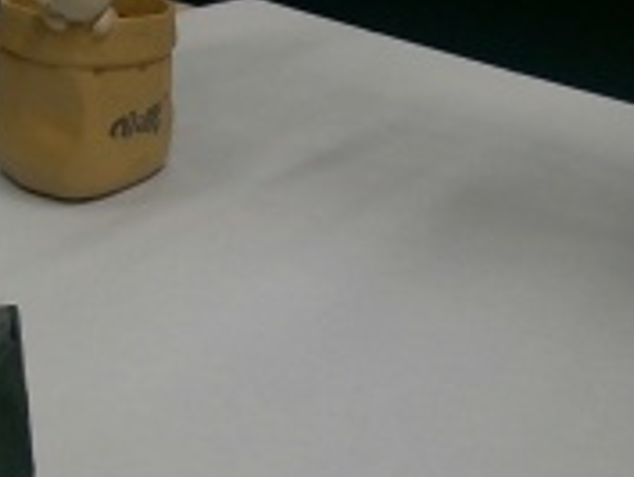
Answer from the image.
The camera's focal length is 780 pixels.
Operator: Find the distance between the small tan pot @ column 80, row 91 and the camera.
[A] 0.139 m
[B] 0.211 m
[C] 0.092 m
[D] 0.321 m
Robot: D
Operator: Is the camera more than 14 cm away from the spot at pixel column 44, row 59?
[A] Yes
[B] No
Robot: A
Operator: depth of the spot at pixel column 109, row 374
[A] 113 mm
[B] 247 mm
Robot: B
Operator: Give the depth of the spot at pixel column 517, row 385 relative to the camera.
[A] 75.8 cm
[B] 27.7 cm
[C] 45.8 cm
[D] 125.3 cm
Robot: B
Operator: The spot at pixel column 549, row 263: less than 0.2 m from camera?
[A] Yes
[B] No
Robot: B
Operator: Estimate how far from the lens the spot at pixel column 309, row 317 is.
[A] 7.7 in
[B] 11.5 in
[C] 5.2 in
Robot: B
